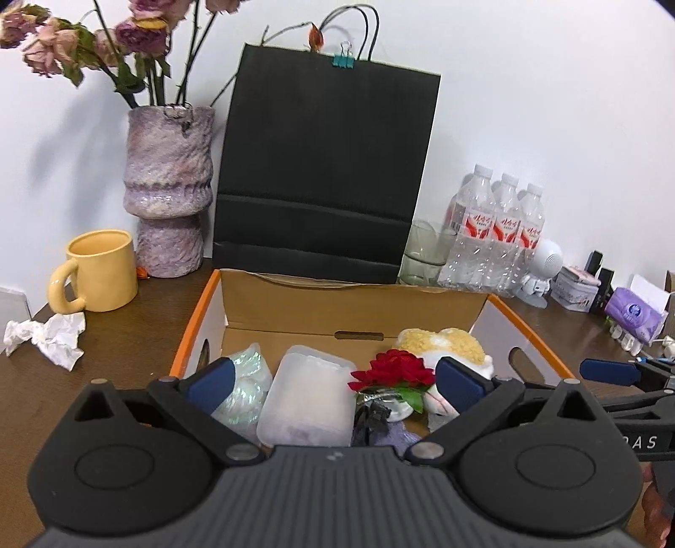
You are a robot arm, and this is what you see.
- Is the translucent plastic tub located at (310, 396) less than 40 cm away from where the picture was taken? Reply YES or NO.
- YES
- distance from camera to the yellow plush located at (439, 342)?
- Estimated at 27.2 cm.
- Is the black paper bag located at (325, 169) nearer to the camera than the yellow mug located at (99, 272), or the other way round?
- Going with the yellow mug.
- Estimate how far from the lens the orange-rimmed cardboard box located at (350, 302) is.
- About 34.5 cm from the camera.
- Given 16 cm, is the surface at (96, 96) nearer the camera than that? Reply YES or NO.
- NO
